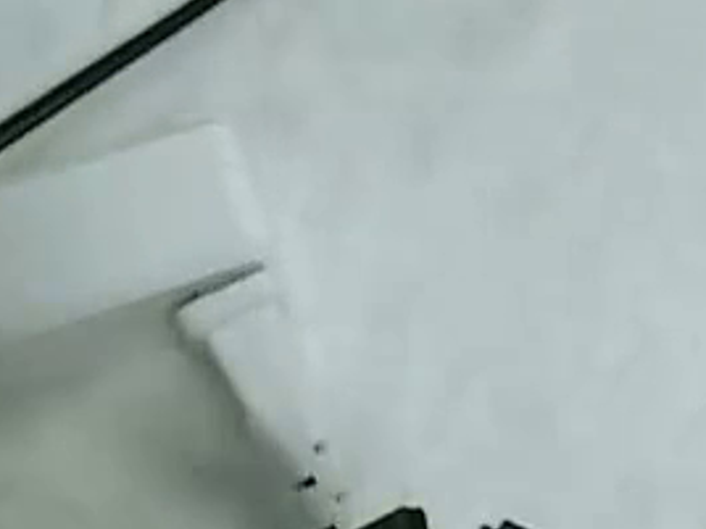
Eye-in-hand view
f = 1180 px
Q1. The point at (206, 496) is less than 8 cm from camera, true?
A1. no

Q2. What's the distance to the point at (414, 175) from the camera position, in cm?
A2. 20.7

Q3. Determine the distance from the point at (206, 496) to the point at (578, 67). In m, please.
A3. 0.099

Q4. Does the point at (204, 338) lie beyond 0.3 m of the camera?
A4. no

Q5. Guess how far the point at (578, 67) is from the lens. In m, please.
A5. 0.214

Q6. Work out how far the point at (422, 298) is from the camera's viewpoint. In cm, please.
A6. 19.7

